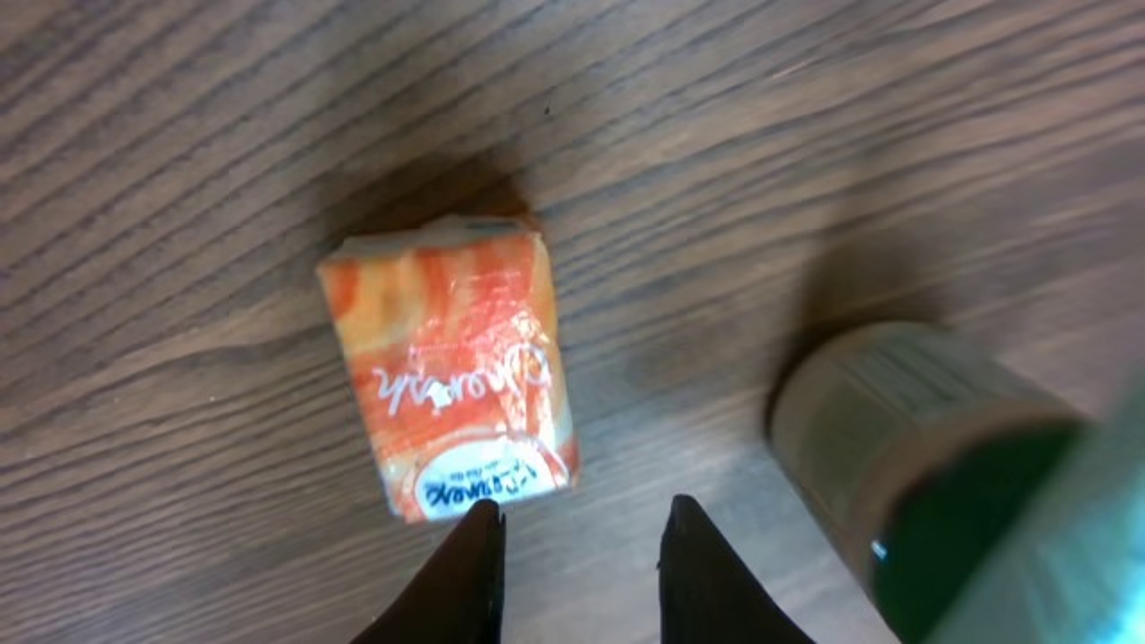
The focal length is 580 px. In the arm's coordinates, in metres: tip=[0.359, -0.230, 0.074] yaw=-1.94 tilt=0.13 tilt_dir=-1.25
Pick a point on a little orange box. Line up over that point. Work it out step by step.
Little orange box: at (457, 367)
Where the gripper would land: (549, 382)
Gap right in the picture ≈ -0.021 m
Gap up in the picture ≈ 0.006 m
Picture right, in the arm's axes = (cos(yaw), sin(yaw)) = (cos(-1.94), sin(-1.94)) = (-0.361, -0.933)
Picture up, in the arm's axes = (-sin(yaw), cos(yaw)) = (0.933, -0.361)
Move = gap right × picture right + gap up × picture up = -0.021 × (-0.361, -0.933) + 0.006 × (0.933, -0.361) = (0.013, 0.017) m
New position = tip + move = (0.359, -0.230) + (0.013, 0.017) = (0.372, -0.213) m
Length of the move = √(0.013² + 0.017²) = 0.021 m
Lined up to begin with (within 0.02 m)? 0.021 ≥ 0.02, so no
